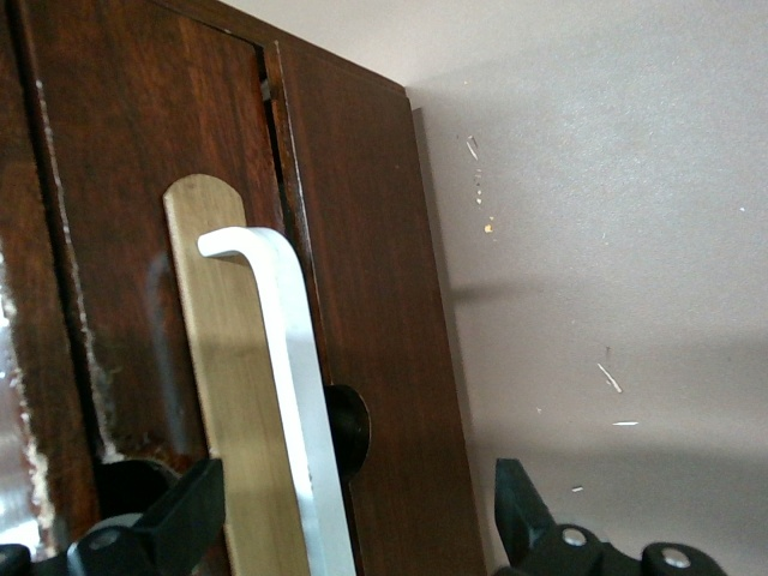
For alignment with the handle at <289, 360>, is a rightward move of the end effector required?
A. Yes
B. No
B
